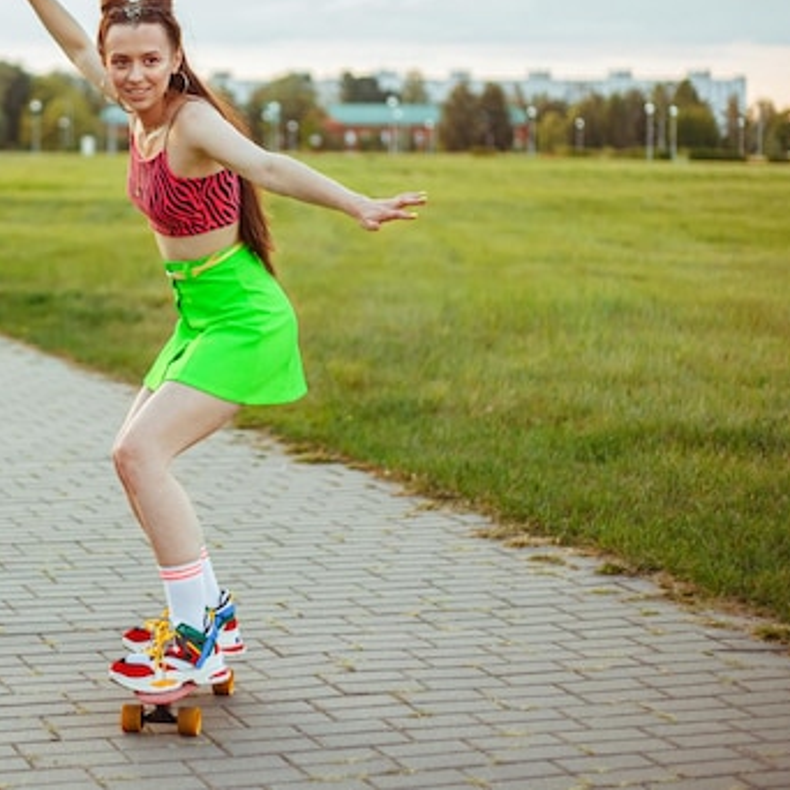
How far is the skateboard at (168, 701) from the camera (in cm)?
510.5
